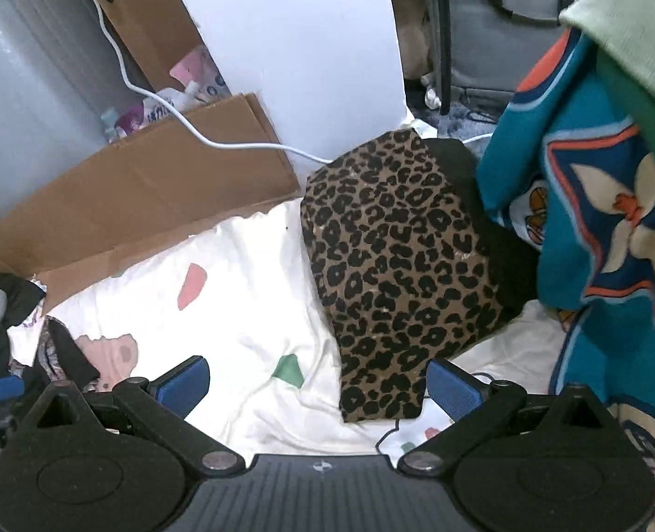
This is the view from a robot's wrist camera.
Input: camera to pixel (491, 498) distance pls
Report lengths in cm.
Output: 4.3 cm.
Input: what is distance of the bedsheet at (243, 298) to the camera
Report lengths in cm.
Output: 52.5 cm.
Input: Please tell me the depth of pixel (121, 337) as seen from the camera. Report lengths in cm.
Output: 54.9 cm.
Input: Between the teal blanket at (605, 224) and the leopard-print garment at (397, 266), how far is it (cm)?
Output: 24.3 cm.
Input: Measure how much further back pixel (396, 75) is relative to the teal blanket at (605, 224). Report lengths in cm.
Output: 24.1 cm.
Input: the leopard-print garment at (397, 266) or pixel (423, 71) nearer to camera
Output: The leopard-print garment at (397, 266).
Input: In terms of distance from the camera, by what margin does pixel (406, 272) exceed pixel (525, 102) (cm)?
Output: 13.4 cm.
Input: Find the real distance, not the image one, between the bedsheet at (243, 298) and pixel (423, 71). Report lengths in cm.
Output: 61.5 cm.
